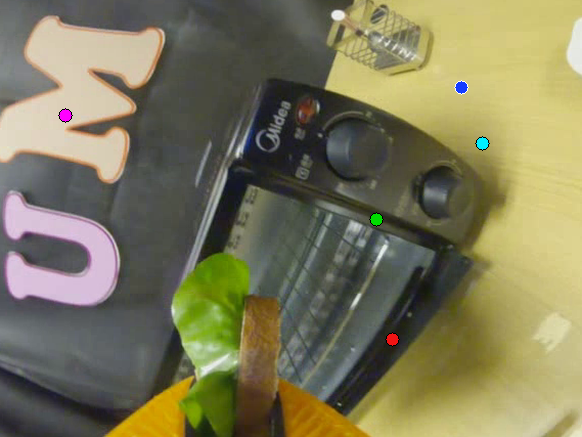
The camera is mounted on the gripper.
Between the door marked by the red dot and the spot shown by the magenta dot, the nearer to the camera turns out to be the door marked by the red dot.
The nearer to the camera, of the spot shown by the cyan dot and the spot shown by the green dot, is the spot shown by the green dot.
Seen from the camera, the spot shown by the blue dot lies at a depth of 0.299m.
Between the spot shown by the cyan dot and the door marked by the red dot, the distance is 0.207m.
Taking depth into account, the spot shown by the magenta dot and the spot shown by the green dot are 0.622m apart.
